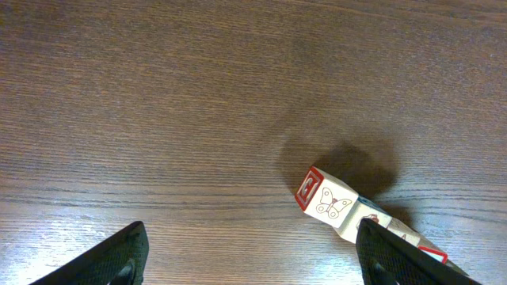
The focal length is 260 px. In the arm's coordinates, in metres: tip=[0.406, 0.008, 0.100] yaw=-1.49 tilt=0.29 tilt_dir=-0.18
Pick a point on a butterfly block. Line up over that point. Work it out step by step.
Butterfly block: pixel (326, 198)
Going straight down, the gripper lands at: (242, 162)
Error right in the picture ≈ 0.059 m
Error up in the picture ≈ -0.019 m
Picture right, in the arm's axes = (cos(yaw), sin(yaw)) = (cos(-1.49), sin(-1.49)) = (0.081, -0.997)
Picture up, in the arm's axes = (-sin(yaw), cos(yaw)) = (0.997, 0.081)
Move = error right * picture right + error up * picture up = 0.059 * (0.081, -0.997) + (-0.019) * (0.997, 0.081) = (-0.014, -0.060) m
Goal = tip + move = (0.406, 0.008) + (-0.014, -0.060) = (0.392, -0.052) m
Length of the move = sqrt((-0.014)^2 + (-0.060)^2) = 0.062 m
Lined up before the move (within 0.02 m)? 0.062 >= 0.02, so no
